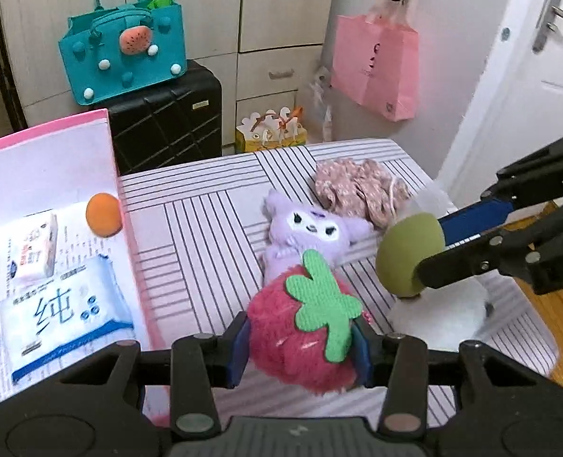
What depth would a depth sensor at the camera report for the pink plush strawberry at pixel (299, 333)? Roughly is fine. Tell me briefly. The depth is 0.14 m.
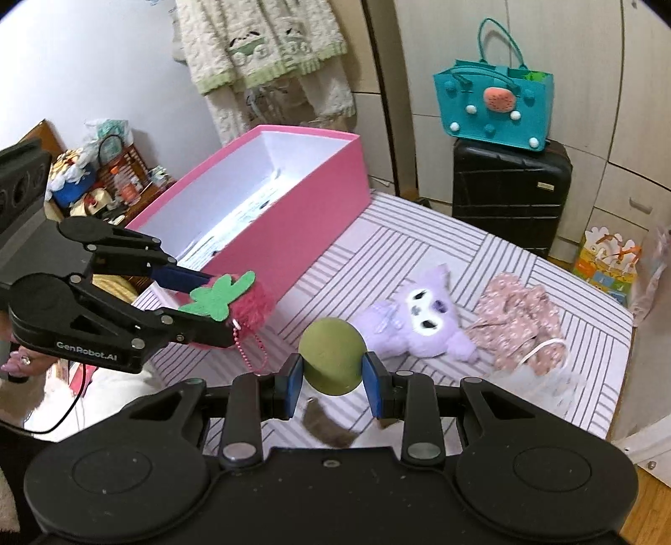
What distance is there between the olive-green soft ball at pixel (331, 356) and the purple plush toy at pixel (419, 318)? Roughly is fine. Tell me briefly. Looks like 0.15 m.
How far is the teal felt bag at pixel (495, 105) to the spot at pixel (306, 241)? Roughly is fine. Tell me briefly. My estimate is 0.62 m.
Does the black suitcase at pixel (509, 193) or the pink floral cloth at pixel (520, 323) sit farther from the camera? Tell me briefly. The black suitcase, it's more distant.
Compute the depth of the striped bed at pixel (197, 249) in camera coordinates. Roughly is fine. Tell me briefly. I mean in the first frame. 0.33 m, roughly.
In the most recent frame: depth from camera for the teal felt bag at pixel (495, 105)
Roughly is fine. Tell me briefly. Roughly 0.58 m from the viewpoint.
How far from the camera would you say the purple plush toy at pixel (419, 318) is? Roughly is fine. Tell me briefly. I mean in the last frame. It's roughly 0.26 m from the lens.
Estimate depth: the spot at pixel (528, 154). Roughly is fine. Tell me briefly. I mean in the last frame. Close to 0.65 m.
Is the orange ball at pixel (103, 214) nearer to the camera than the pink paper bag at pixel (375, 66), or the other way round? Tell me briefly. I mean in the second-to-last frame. The orange ball, by the look of it.
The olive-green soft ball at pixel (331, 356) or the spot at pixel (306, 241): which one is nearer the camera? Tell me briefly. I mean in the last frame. The olive-green soft ball at pixel (331, 356), it seems.
